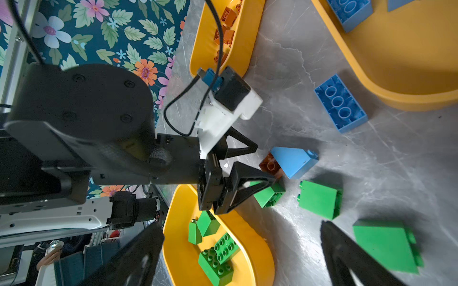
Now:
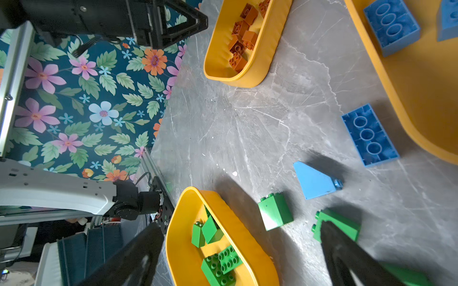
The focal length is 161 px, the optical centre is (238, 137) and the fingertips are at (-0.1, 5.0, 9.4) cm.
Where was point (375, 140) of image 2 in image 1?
[345, 105]
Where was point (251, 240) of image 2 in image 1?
[244, 224]
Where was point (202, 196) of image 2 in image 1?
[196, 190]
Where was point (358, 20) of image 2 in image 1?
[318, 5]
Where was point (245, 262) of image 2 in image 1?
[239, 244]
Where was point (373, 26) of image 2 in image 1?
[333, 7]
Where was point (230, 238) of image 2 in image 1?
[224, 225]
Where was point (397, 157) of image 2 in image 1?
[365, 116]
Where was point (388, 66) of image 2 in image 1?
[349, 39]
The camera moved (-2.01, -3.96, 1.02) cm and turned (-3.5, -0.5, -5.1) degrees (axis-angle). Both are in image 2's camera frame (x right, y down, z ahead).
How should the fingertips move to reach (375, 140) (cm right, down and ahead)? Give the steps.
Match in image 1: (345, 105)
Lens distortion: small, but non-square pixels can throw off triangulation
Depth by eye: about 18.4 cm
Right of the camera = (x - centre x) * depth / focal length = (375 - 238) * 18.4 / 161 = 15.7 cm
Down from the camera = (y - centre y) * depth / focal length = (140 - 137) * 18.4 / 161 = 0.3 cm
Offset = (right, down, depth) - fingertips = (15.7, 0.3, 18.4) - (-0.1, 5.0, 9.4) = (15.8, -4.7, 9.0) cm
Between the fingers? no
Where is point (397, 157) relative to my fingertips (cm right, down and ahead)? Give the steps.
Match in image 1: (365, 116)
Lens distortion: small, but non-square pixels can throw off triangulation
Depth by eye: about 16.3 cm
Right of the camera: about 16.0 cm
Down from the camera: about 1.9 cm
Offset = (right, down, depth) - fingertips = (16.0, 1.9, 16.3) - (-0.1, 5.0, 9.4) = (16.1, -3.1, 6.9) cm
Between the fingers? no
